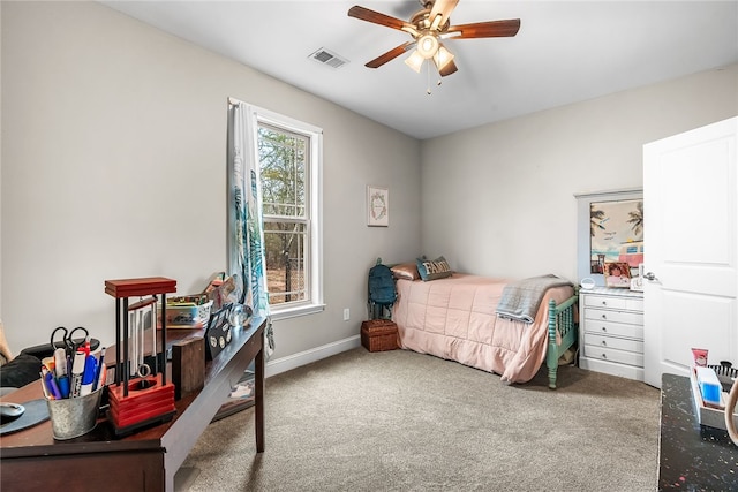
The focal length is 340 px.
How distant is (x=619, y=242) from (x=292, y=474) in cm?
339

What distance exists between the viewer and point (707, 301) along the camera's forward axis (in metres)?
2.48

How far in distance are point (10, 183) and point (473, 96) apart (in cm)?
352

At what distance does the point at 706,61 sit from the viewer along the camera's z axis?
2752 millimetres

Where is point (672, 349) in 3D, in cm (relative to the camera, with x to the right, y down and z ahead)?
(235, 80, 266)

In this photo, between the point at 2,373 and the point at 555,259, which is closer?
the point at 2,373

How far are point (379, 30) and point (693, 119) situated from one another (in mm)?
2825

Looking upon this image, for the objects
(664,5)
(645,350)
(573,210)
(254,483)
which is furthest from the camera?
(573,210)

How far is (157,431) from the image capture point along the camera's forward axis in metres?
0.79

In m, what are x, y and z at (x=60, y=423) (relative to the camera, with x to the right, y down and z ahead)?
(-0.66, 0.38, 0.74)

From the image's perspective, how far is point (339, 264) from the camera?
3.69m

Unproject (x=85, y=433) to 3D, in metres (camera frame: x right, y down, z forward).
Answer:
(-0.63, 0.42, 0.76)

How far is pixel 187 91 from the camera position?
2.49 metres

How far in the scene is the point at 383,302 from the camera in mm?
3898

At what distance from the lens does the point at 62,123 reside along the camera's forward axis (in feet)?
6.32

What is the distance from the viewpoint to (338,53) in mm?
2635

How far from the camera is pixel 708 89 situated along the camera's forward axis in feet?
9.50

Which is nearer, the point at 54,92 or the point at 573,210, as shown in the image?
the point at 54,92

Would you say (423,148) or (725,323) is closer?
(725,323)

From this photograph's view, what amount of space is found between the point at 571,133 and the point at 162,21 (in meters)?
3.77

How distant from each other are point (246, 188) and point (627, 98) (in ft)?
11.9

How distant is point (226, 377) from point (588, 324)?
10.4 feet

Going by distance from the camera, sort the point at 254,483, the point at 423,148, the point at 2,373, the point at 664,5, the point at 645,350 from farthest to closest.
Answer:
1. the point at 423,148
2. the point at 645,350
3. the point at 664,5
4. the point at 254,483
5. the point at 2,373
